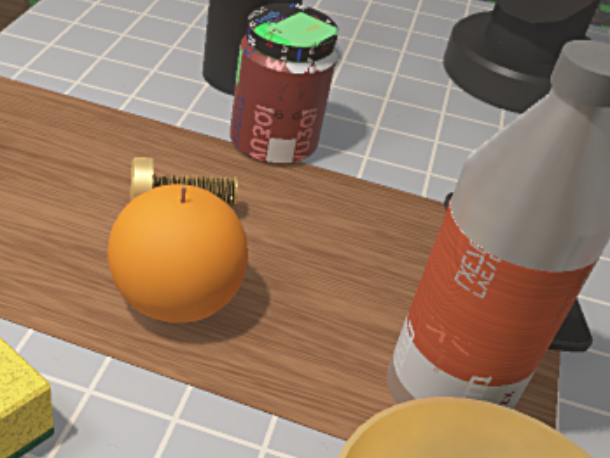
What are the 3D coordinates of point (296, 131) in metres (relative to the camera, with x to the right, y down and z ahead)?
(-0.008, -0.068, 0.580)

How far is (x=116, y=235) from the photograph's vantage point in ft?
1.399

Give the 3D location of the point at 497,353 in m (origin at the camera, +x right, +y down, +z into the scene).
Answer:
(0.089, 0.060, 0.388)

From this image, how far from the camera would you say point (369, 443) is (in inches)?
14.69

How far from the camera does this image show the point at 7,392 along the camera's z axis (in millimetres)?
350

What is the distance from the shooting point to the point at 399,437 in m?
0.386

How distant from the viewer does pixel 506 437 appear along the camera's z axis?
39.5 cm

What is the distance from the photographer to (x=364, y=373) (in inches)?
17.85

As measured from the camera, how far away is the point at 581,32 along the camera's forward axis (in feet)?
2.354

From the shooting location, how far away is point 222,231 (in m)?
0.425

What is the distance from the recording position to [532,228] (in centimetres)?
34.4
